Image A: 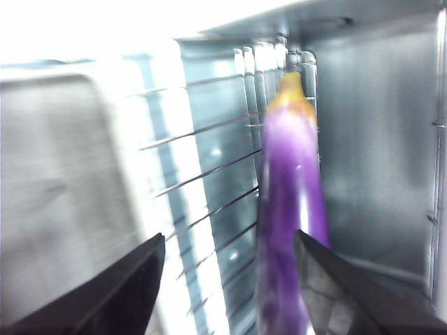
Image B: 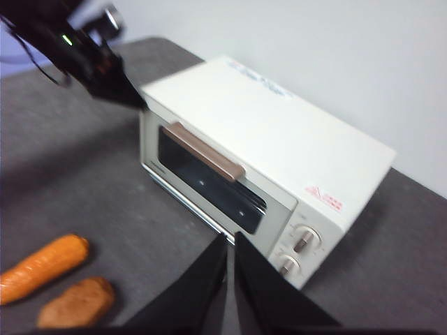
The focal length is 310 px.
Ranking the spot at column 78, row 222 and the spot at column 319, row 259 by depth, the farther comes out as the spot at column 78, row 222.
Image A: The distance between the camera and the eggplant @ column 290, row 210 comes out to eighteen centimetres.
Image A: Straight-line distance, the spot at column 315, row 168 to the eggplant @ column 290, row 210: three centimetres.
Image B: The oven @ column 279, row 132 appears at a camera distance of forty-six centimetres.
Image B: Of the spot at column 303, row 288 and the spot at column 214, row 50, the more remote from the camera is the spot at column 214, row 50.
